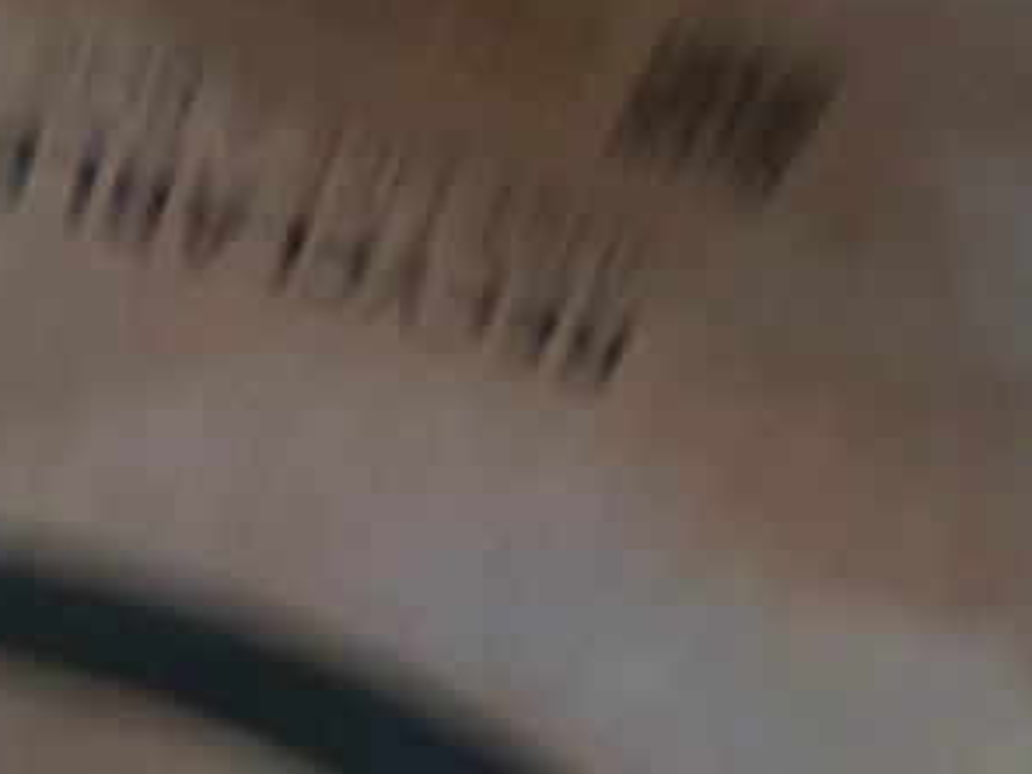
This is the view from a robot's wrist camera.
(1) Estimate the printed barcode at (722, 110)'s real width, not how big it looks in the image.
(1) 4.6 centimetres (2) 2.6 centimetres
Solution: 2
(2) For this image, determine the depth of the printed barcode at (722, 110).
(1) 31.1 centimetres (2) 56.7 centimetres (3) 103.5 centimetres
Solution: 1
